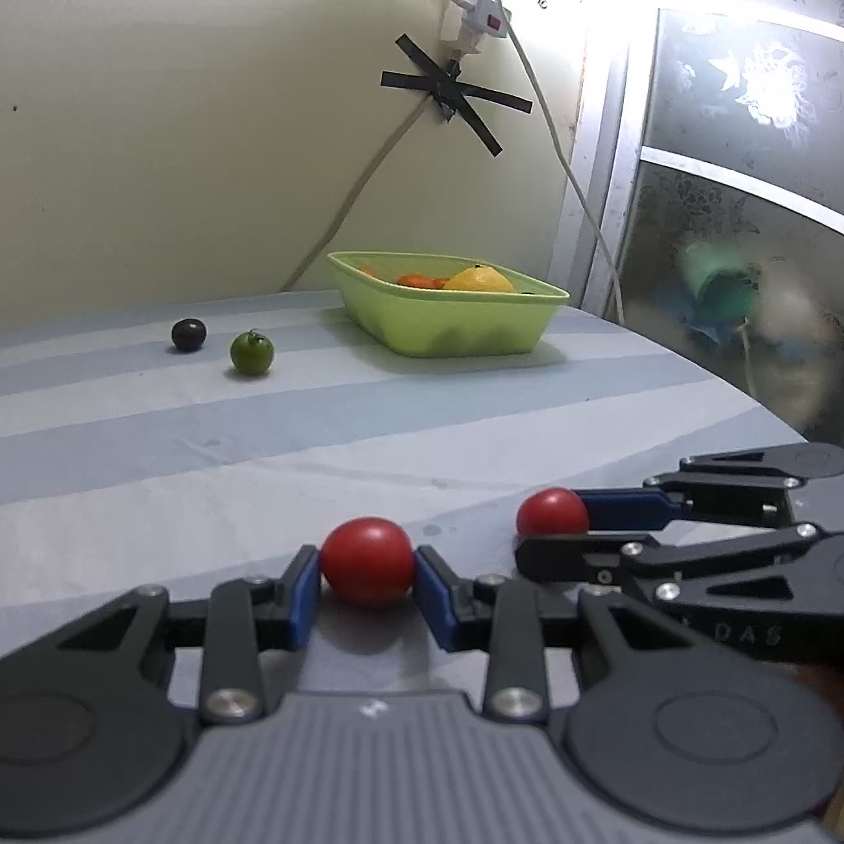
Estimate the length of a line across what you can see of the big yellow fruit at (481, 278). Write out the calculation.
Real span ~ 4.3 cm
Edges: (451, 277), (507, 279)
Span in pixels = sqrt((507 - 451)**2 + (279 - 277)**2) = 56 px
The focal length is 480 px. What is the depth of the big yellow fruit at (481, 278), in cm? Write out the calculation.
Distance from the camera = focal length * real span / span in pixels = 480 * 4.3 / 56 = 36.9 cm
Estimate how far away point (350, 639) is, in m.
0.14
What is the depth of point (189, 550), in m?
0.17
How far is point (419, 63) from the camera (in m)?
0.41
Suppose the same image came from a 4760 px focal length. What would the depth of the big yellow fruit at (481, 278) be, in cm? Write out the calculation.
Distance from the camera = focal length * real span / span in pixels = 4760 * 4.3 / 56 = 365.5 cm
